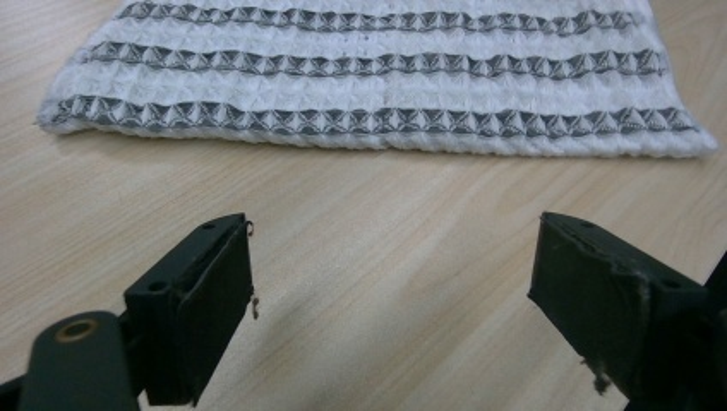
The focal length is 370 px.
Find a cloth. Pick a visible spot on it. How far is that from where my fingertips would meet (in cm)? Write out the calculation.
Where the fingertips would meet: pixel (395, 230), depth ~ 11.4 cm
Cloth: pixel (534, 77), depth ~ 16.9 cm
Forward = object depth - fingertip depth = 16.9 - 11.4 = 5.5 cm
Right of the fingertips ~ 6.8 cm
Down from the fingertips ~ -6.6 cm
Total distance = sqrt(forward**2 + right**2 + down**2) = sqrt(5.5**2 + 6.8**2 + (-6.6)**2) = 11.0 cm
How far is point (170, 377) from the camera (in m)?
0.065
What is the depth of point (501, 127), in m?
0.153
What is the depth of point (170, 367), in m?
0.064
